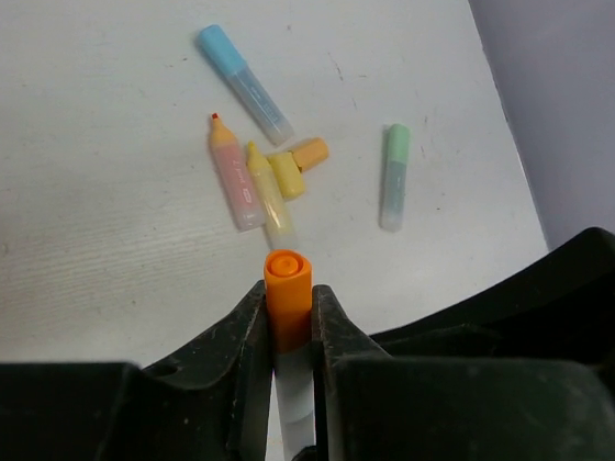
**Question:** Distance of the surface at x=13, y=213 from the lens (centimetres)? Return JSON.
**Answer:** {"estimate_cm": 29.2}

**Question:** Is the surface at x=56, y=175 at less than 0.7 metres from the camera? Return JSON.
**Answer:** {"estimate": true}

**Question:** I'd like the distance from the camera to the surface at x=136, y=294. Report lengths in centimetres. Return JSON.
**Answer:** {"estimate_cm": 32.1}

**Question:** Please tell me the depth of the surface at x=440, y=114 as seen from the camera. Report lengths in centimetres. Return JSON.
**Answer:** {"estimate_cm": 53.9}

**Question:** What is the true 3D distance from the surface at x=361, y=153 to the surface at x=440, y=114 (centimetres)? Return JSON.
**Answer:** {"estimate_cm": 14.8}

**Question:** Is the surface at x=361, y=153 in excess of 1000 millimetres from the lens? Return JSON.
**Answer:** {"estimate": false}

